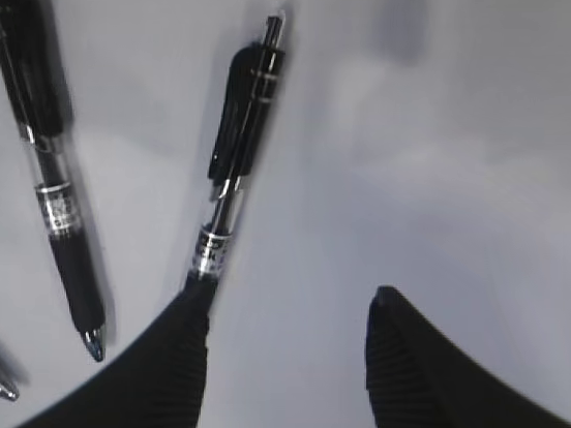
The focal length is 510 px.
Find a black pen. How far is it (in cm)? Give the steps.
Location: (257, 65)
Endpoints: (197, 280), (270, 16)
Size in pixels = √((270 - 197)² + (280 - 16)²) = 274 px
Physical size ≈ 9.5 cm
Distance from the camera = focal length × physical size / size in pixels = 510 × 9.5 / 274 = 17.7 cm
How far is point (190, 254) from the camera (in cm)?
19.3
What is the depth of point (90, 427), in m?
0.067
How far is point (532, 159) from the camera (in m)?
0.177
